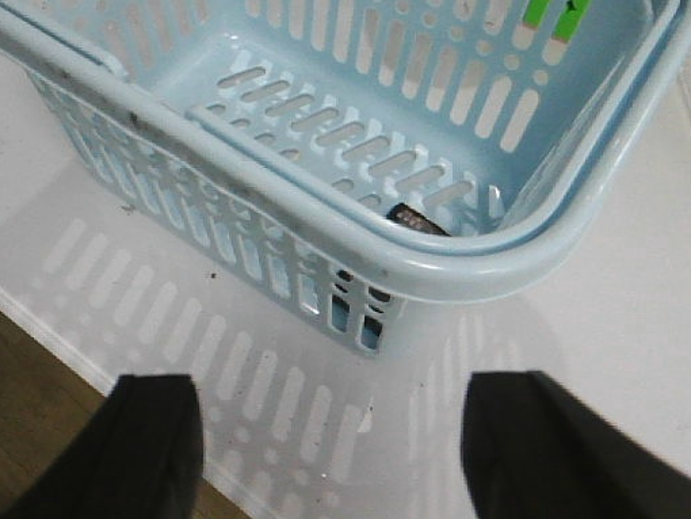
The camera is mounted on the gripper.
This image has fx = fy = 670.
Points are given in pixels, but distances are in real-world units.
The spot at pixel 652,175 and the spot at pixel 58,98 are 0.390 m apart.
The spot at pixel 472,71 and the spot at pixel 92,319 are 0.280 m apart.
The spot at pixel 348,241 and the spot at pixel 111,493 are 0.144 m apart.
The camera sees the spot at pixel 663,380 at a depth of 0.408 m.
The spot at pixel 111,493 is at a depth of 0.083 m.
